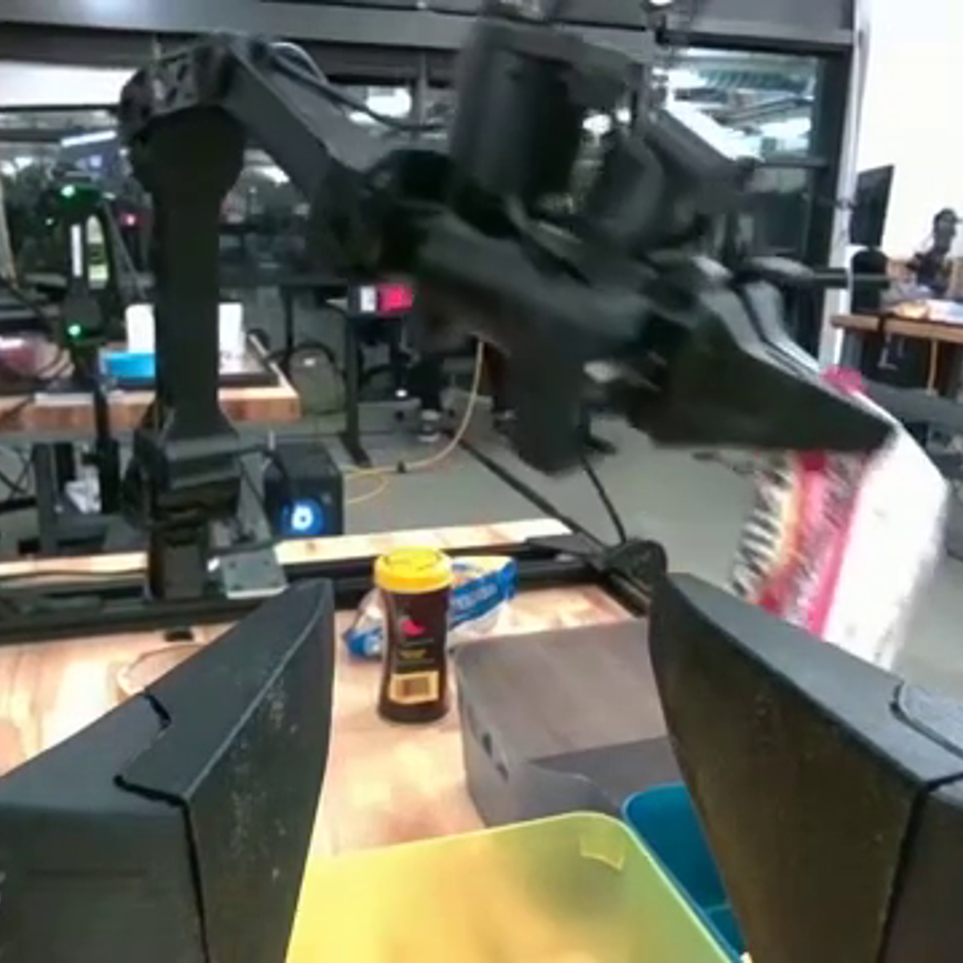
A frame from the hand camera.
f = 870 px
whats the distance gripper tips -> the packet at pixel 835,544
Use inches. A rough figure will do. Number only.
9

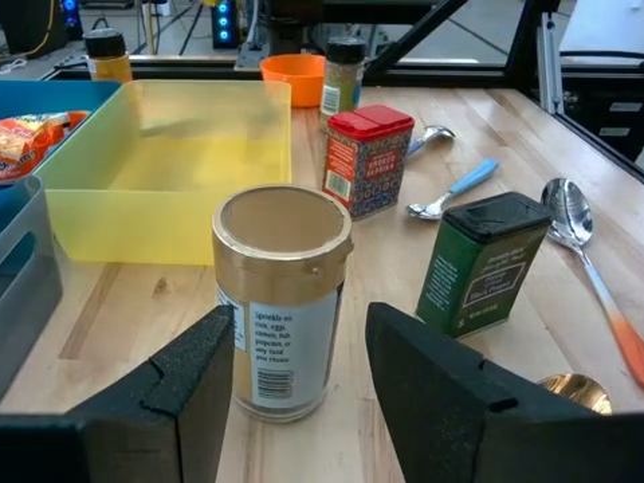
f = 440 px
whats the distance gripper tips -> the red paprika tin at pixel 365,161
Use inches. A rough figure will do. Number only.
11

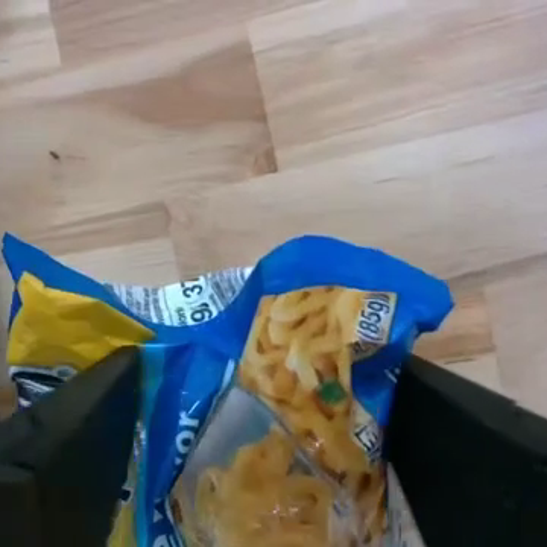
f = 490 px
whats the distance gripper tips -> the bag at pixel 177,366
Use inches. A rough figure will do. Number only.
1

